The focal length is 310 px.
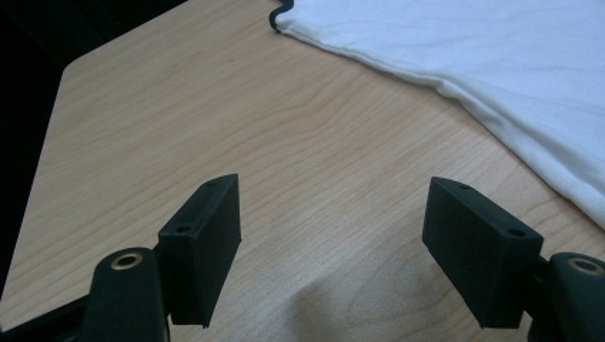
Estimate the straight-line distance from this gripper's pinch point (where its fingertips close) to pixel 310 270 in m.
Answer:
0.033

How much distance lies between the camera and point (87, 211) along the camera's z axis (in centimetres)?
19.2

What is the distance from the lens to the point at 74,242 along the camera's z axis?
177mm

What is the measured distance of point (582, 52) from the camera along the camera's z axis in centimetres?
14.9

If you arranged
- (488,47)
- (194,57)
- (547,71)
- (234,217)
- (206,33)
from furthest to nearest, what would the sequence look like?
(206,33) > (194,57) > (488,47) > (547,71) > (234,217)

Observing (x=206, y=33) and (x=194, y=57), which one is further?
(x=206, y=33)

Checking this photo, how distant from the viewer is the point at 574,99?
0.436 feet

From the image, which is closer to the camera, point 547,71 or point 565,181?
point 565,181

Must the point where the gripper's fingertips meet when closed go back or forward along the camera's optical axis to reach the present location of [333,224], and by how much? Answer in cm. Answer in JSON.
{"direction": "forward", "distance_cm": 1.9}

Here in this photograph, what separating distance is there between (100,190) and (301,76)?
15.5 cm

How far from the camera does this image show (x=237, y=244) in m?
0.100

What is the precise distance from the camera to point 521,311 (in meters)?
0.066

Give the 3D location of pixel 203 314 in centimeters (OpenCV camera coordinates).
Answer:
(-2.3, 3.3, 7.1)

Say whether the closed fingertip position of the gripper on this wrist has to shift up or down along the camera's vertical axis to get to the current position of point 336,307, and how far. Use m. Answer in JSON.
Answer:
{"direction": "down", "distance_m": 0.041}

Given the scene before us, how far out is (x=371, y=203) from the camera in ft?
0.437

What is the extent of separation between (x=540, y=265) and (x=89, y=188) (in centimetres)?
24.2

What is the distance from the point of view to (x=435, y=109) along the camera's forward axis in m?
0.157

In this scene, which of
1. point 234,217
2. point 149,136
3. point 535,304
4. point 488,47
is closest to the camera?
point 535,304

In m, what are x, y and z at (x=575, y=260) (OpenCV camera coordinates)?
(0.054, 0.017, 0.060)

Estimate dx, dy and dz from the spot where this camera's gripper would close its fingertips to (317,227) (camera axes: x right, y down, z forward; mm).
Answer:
(-3, 17, 20)

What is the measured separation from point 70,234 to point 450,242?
0.674ft

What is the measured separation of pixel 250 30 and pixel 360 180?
22.2 centimetres

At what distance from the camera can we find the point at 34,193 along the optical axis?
22.7 centimetres

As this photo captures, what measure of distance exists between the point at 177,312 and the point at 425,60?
0.177 metres

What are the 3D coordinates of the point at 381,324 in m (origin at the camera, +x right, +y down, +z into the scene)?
(0.026, 0.051, 0.102)

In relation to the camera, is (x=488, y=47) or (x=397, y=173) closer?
(x=397, y=173)

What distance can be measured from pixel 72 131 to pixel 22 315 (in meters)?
0.175
